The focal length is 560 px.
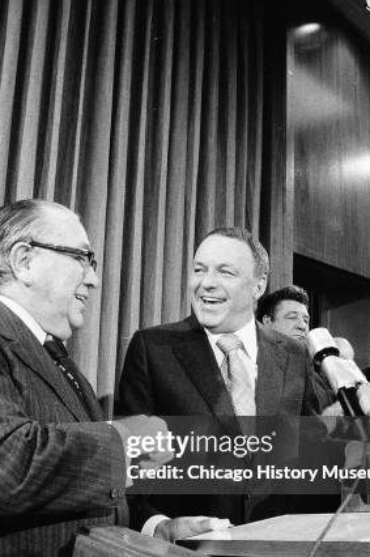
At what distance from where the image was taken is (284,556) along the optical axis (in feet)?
2.03

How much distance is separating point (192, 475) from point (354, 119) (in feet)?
9.69

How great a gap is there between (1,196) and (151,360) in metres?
0.78

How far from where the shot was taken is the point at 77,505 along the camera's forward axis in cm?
73

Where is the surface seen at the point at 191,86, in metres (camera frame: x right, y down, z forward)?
(0.03, -0.87, 2.63)

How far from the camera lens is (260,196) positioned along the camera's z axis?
2.92 m

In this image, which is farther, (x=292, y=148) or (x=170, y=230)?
(x=292, y=148)

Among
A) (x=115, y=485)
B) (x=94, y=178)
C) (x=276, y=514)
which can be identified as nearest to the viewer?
(x=115, y=485)

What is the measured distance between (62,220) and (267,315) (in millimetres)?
1480

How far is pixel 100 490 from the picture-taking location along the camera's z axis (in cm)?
74

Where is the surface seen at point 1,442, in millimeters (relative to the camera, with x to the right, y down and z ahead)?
(-236, 211, 700)

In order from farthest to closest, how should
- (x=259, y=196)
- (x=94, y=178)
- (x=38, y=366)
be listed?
(x=259, y=196)
(x=94, y=178)
(x=38, y=366)

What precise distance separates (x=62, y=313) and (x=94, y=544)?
562 mm

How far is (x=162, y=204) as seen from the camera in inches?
93.1

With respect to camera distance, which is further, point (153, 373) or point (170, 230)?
point (170, 230)

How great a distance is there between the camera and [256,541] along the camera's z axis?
642 mm

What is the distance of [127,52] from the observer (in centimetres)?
232

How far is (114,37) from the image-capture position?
2258 millimetres

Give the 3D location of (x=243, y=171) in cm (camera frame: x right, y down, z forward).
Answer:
(29, -52, 278)

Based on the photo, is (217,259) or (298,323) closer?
(217,259)

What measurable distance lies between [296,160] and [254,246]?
160 cm

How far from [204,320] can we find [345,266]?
2.05m

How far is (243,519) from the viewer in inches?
51.1
